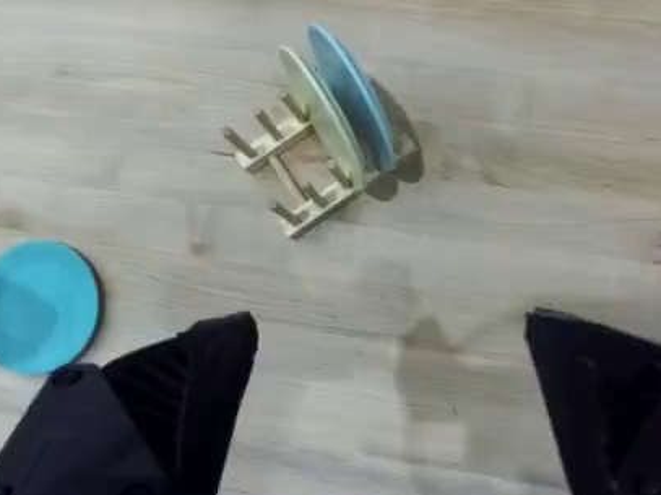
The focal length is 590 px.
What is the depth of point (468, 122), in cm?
48.1
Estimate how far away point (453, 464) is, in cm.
45.9
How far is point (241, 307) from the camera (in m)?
0.49
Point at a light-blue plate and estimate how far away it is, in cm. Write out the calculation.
Pixel: (39, 301)
Edge pixels: (37, 242), (37, 374)
Apparent size = 374 - 242 = 132 px
Physical size: about 11.4 cm
Depth = focal length * physical size / apparent size = 590 * 11.4 / 132 = 51.0 cm
